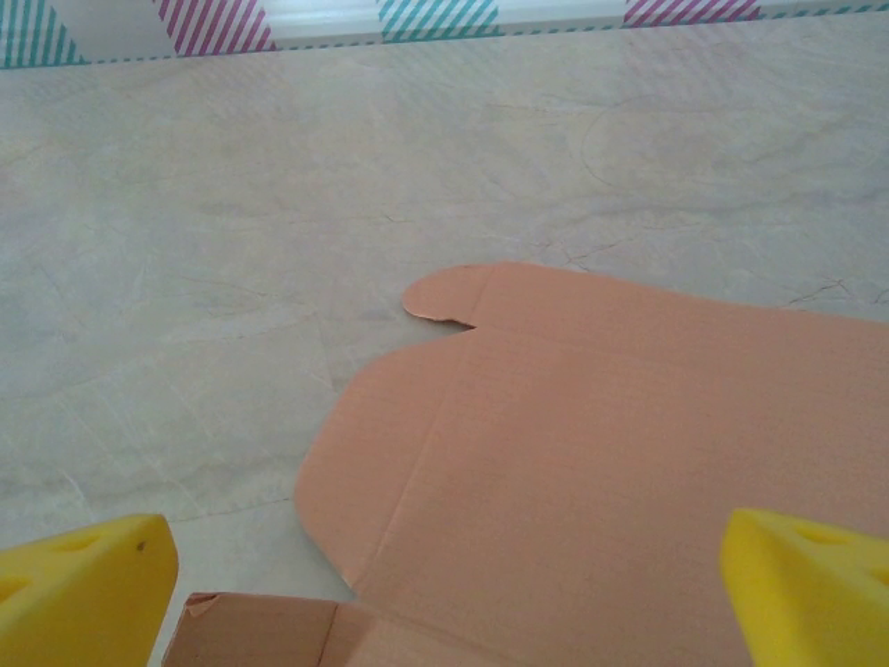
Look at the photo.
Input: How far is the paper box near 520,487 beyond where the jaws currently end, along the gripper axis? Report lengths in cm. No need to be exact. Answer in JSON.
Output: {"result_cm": 6}
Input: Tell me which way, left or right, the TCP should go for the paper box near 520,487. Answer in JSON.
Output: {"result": "right"}
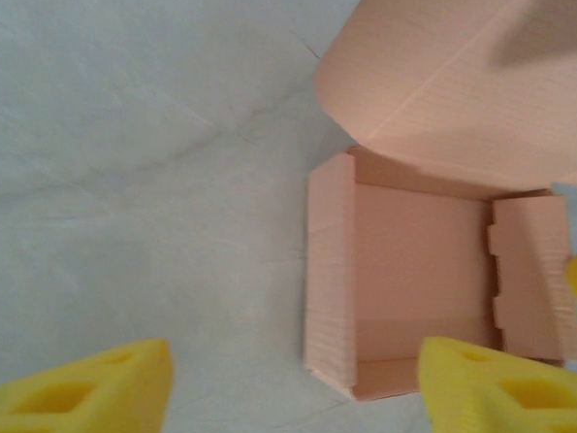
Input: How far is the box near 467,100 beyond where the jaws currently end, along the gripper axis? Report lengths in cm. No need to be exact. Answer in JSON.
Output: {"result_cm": 8}
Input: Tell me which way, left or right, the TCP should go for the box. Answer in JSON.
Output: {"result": "right"}
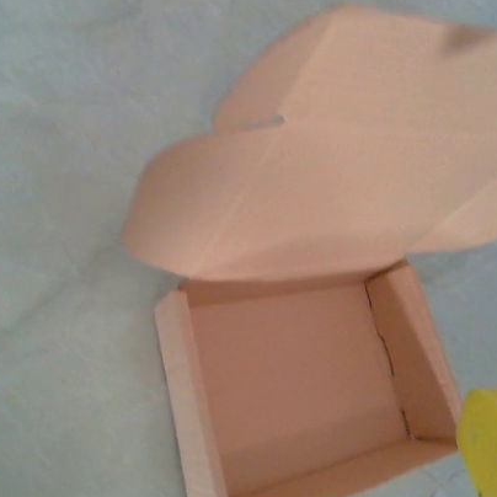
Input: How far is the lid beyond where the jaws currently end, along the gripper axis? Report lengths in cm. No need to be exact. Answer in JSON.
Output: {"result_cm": 11}
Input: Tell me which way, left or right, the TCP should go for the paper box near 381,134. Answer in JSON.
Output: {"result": "right"}
